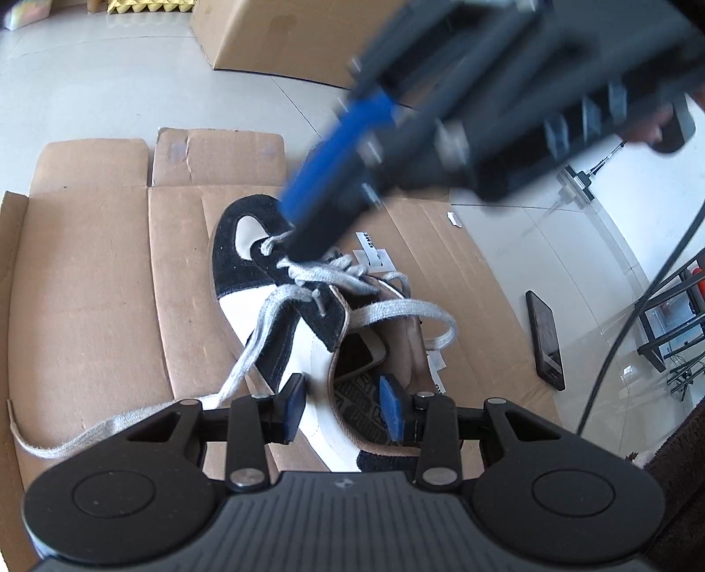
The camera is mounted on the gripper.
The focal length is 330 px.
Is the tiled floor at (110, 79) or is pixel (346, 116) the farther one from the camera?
The tiled floor at (110, 79), by depth.
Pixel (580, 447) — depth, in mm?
It's about 57 mm away.
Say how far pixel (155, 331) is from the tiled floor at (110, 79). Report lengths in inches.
Approximately 17.4 in.
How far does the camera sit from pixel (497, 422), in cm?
Maybe 8.4 cm.
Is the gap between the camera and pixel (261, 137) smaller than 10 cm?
no
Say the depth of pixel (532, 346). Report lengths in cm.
42.3 cm from the camera.
